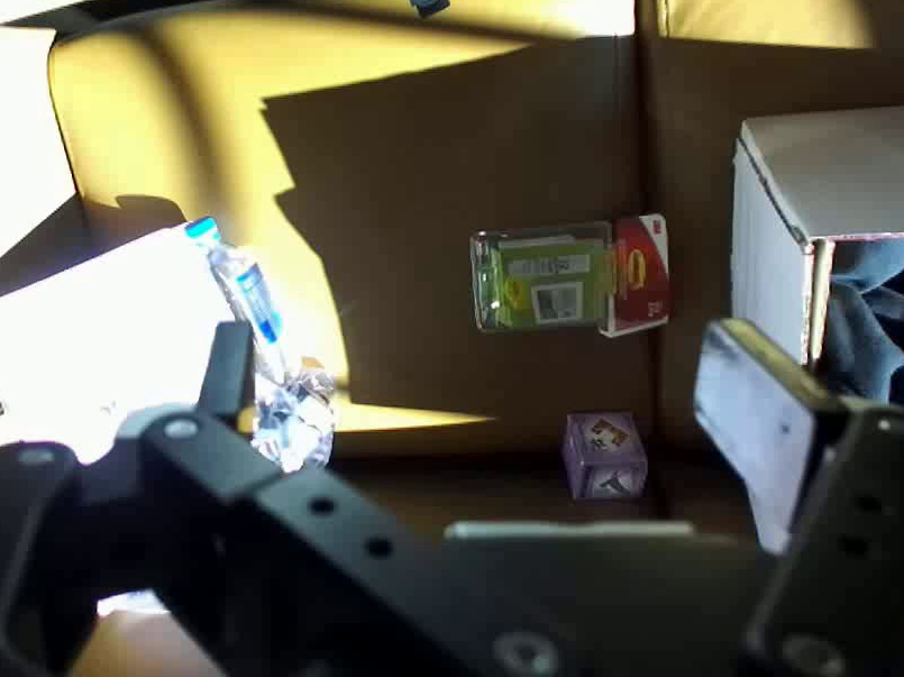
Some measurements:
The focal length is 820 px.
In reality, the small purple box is 78 millimeters wide.
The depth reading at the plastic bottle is 806 millimeters.
